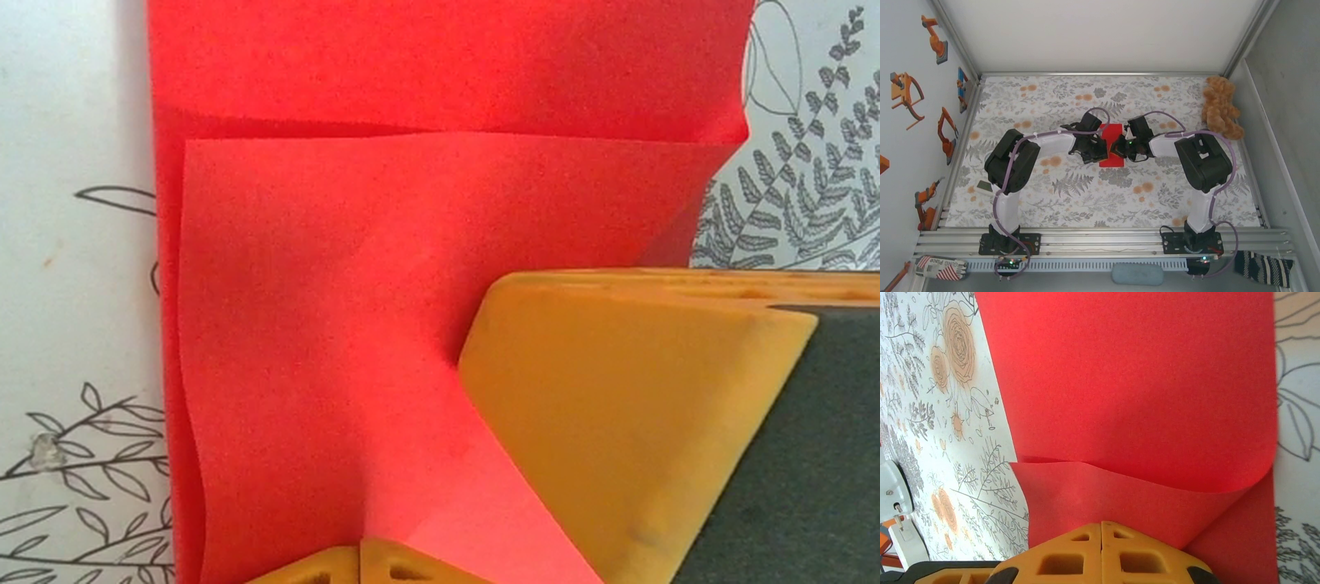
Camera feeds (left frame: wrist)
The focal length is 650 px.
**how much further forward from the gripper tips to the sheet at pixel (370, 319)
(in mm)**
7 mm

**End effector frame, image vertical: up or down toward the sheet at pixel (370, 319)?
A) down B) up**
B)

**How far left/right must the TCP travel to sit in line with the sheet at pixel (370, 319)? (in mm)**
1 mm to the right

